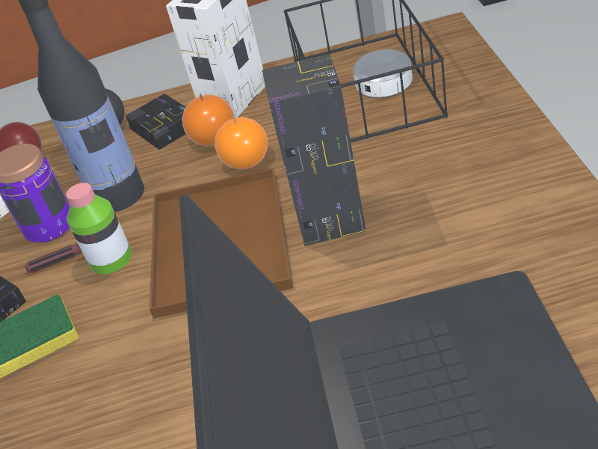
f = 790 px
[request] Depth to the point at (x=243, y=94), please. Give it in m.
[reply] 1.182
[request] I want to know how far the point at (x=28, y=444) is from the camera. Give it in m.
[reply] 0.801
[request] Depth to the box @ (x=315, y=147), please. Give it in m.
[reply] 0.854
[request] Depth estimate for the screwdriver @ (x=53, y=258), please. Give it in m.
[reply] 0.997
